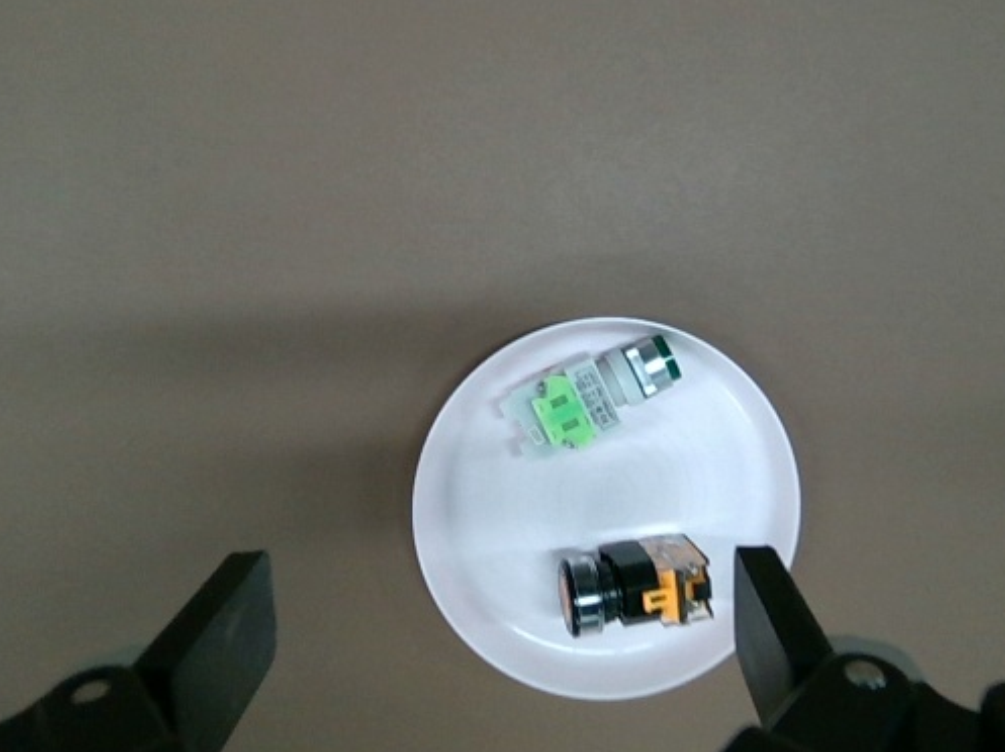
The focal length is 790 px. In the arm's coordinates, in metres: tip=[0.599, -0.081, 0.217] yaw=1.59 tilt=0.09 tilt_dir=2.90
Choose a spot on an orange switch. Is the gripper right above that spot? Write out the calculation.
Orange switch: pixel (642, 585)
Where the gripper would land: (517, 396)
Offset right in the image: about 0.055 m
Offset up in the image: about -0.084 m
Image right, in the arm's axes = (cos(yaw), sin(yaw)) = (cos(1.59), sin(1.59)) = (-0.019, 1.000)
Image up, in the arm's axes = (-sin(yaw), cos(yaw)) = (-1.000, -0.019)
Move = offset right * image right + offset up * image up = 0.055 * (-0.019, 1.000) + (-0.084) * (-1.000, -0.019) = (0.083, 0.057) m
New position = tip + move = (0.599, -0.081) + (0.083, 0.057) = (0.682, -0.024) m
Length of the move = sqrt(0.083^2 + 0.057^2) = 0.101 m
Lined up (within 0.02 m)? 0.101 >= 0.02, so no
